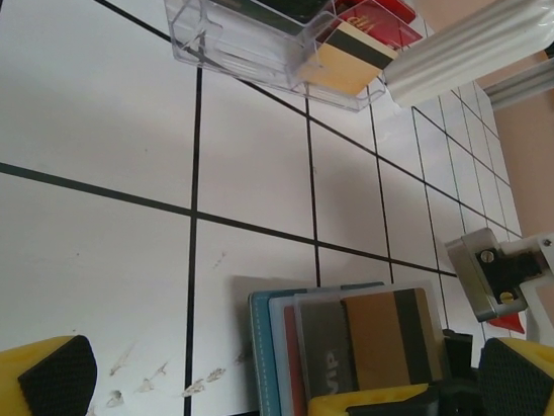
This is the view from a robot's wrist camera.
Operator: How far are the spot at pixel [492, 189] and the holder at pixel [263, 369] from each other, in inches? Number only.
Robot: 23.2
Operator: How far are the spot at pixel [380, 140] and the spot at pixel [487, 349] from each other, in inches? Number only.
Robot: 12.6
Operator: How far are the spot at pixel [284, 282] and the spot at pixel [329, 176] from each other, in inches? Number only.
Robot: 4.0
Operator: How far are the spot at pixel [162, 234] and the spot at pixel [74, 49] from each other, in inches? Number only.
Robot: 3.7
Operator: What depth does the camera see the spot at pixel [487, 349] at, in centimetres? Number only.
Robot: 9.0
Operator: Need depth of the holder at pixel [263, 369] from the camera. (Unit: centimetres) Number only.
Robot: 19.2
